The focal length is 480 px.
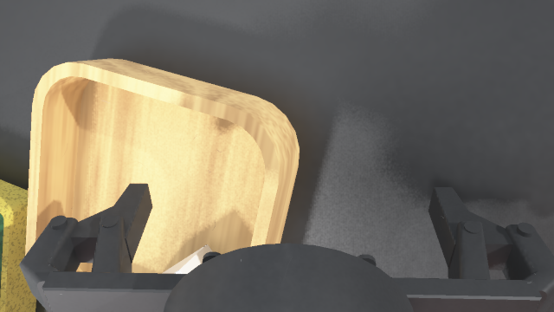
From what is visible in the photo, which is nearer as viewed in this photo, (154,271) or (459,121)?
(459,121)

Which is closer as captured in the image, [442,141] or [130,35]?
[442,141]

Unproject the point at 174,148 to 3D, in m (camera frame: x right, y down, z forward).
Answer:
(-0.040, -0.003, 0.188)

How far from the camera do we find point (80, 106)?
19.7cm

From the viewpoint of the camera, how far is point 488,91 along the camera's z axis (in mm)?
151

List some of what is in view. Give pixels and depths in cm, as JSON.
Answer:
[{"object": "tray", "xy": [161, 152], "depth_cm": 19.1}]

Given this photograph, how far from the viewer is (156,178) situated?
0.638 feet

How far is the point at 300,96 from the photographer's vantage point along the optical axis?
0.558 feet

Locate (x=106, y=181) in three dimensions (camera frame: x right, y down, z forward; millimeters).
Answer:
(-71, 11, 203)

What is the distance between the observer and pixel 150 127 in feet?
0.621

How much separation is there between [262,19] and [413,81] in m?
0.056

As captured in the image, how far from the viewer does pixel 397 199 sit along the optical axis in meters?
0.168

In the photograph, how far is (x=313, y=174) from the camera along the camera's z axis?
176 mm

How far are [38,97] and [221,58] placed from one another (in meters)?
0.069

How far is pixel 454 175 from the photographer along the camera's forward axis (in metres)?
0.160

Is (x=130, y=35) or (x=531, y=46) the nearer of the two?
(x=531, y=46)

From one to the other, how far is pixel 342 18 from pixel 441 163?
5.8cm

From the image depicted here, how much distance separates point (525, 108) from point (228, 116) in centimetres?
9.2
